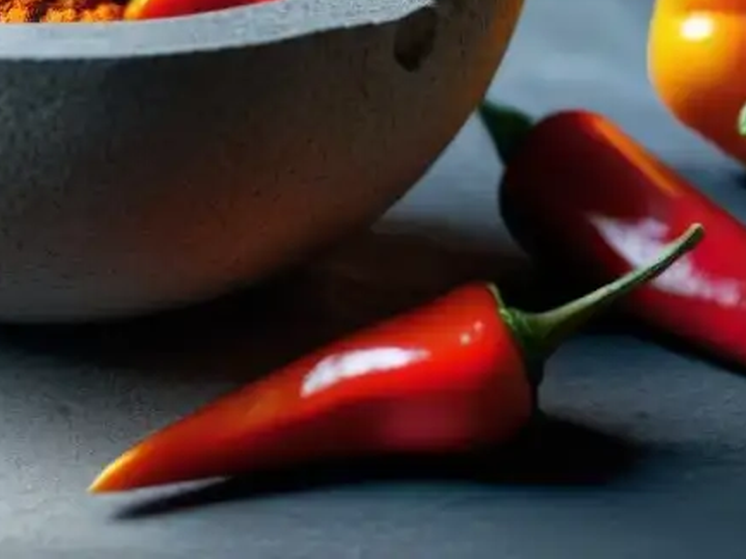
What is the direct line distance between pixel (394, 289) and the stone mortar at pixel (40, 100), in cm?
11.1 cm
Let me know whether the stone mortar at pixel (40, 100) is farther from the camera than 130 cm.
no
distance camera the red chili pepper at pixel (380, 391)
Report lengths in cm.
61.6 cm
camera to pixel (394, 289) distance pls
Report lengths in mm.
674 mm
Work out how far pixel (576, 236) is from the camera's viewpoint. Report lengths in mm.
680 mm
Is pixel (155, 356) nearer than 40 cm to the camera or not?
no
